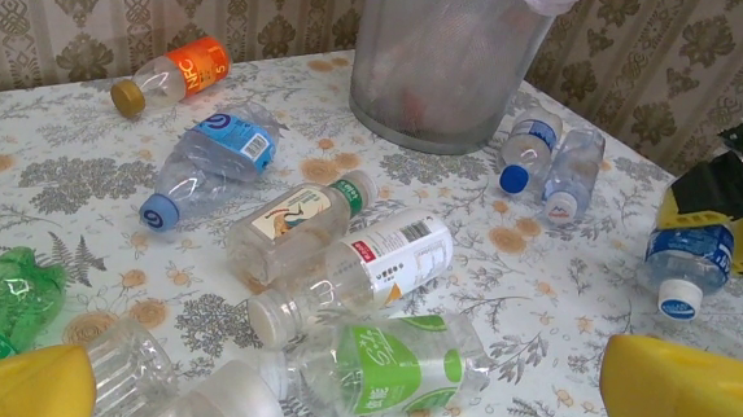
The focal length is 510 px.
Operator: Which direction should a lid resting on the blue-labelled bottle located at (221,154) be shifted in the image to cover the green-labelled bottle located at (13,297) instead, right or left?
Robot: left
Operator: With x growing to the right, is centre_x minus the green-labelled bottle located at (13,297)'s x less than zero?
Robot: no
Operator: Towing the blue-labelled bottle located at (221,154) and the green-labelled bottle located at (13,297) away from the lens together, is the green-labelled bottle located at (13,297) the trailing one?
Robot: yes
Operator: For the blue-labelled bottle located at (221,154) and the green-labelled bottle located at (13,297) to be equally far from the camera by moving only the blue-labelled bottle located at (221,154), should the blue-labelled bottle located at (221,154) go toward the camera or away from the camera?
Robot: toward the camera
